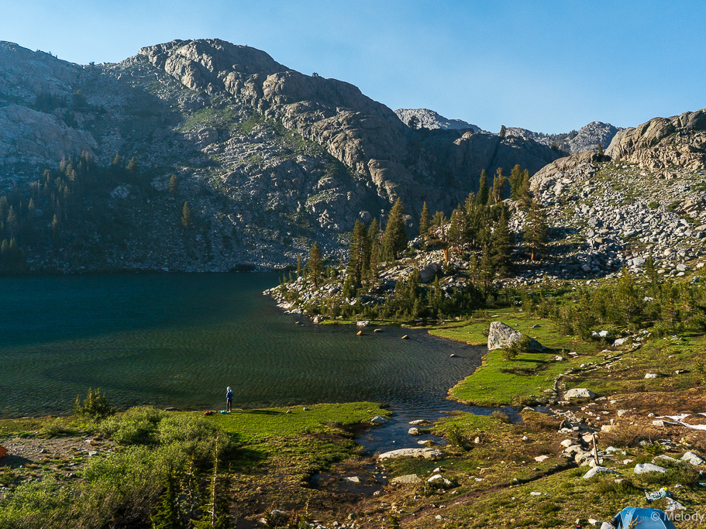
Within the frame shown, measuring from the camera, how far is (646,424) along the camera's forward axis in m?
23.6

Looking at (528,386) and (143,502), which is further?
(528,386)

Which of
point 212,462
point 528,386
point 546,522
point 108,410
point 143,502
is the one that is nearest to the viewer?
point 546,522

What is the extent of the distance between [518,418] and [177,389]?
36085 millimetres

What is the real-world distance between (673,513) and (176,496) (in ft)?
60.7

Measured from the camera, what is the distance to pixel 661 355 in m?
40.1

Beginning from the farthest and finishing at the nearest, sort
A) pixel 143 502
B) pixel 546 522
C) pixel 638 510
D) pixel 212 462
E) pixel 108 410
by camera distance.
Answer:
pixel 108 410 > pixel 212 462 > pixel 143 502 > pixel 546 522 > pixel 638 510

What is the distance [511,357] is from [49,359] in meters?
64.8

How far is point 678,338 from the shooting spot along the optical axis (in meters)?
44.1

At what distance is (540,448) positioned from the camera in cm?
2474

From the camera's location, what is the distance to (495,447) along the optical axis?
85.9 ft

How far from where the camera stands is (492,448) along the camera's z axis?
25.9 metres

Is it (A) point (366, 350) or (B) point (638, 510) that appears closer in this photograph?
(B) point (638, 510)

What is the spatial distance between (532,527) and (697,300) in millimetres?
51922

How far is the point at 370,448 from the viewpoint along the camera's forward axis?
2875cm

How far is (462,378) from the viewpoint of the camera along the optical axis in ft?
154

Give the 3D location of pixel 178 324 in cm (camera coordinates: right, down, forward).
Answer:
(-3636, 1274, 7978)

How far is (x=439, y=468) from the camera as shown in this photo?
2329 cm

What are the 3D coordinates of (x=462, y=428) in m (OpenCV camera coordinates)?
(8.86, 13.33, 30.27)

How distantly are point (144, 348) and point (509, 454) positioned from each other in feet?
186

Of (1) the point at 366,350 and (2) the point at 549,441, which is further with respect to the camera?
(1) the point at 366,350

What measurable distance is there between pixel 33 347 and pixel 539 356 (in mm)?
75976

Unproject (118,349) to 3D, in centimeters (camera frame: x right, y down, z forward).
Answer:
(-3688, 1349, 6032)
